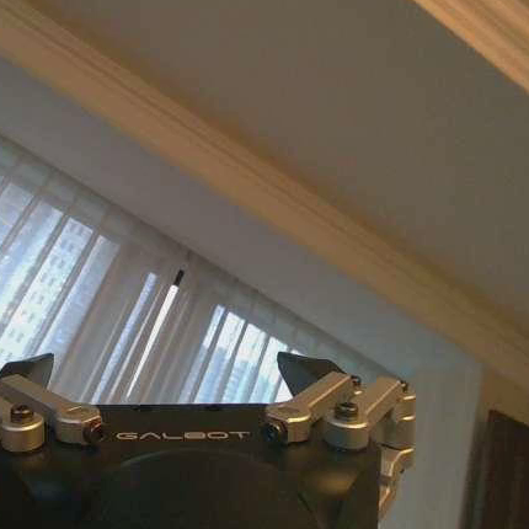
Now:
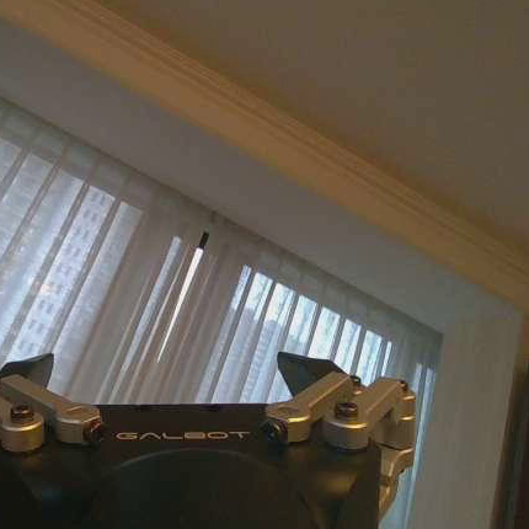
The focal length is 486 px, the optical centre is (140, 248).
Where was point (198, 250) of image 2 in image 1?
[173, 287]
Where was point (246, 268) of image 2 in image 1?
[219, 308]
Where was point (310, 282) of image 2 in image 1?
[281, 324]
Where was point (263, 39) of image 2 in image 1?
[244, 90]
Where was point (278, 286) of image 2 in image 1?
[250, 326]
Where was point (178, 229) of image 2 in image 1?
[154, 265]
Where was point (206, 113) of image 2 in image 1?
[186, 155]
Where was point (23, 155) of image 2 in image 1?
[5, 183]
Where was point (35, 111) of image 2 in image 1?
[19, 141]
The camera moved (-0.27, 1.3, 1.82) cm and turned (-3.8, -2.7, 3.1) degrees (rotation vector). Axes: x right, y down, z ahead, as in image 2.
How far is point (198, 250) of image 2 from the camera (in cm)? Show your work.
Match in image 1: (173, 287)
Lens distortion: small
Without the rotation = (173, 287) rotated by (3.8, 2.7, -3.1) degrees = (197, 252)
Parallax in y = 252 - 250 = 2 px, too small to triangulate
Depth by eye ~ 289.1 cm
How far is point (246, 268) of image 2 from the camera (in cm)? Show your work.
Match in image 1: (219, 308)
Lens distortion: small
Without the rotation = (219, 308) rotated by (3.8, 2.7, -3.1) degrees = (244, 271)
Parallax in y = 271 - 268 = 3 px, too small to triangulate
Depth by eye ~ 296.9 cm
